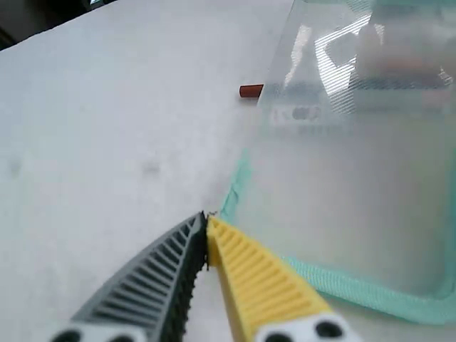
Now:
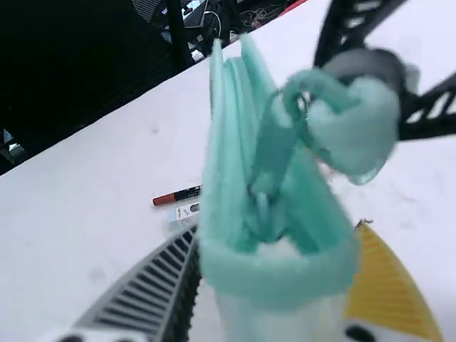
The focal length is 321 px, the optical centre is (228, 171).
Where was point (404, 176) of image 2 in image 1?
out of view
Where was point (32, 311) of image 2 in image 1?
[68, 187]
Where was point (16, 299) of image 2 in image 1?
[54, 168]
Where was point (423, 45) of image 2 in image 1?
out of view
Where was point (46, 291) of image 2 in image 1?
[88, 168]
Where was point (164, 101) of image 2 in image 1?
out of view
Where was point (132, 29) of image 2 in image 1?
out of view
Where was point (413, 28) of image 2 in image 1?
out of view
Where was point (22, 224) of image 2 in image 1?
[77, 82]
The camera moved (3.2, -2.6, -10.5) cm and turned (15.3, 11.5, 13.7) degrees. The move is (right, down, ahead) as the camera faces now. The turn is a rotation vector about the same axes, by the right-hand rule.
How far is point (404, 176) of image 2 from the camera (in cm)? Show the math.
Match in image 1: out of view, so can't triangulate
Estimated depth ≈ 31.9 cm
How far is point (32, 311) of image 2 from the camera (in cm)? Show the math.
Match in image 1: (68, 187)
Lens distortion: small
Corrected for the turn = (68, 187) rotated by (-15.3, -11.5, -13.7) degrees = (-17, 340)
Disparity in x = -17 - 32 = -49 px
Pixels from centre = -17 - 228 = -245 px
Depth = (focal length · move right - pixels from centre · move ahead) / disparity = (321 · 3.2 - (-245) · (-10.5)) / (-49) = (1027.2 - 2572.5) / (-49) = -1545.3 / (-49) = 31.5 cm
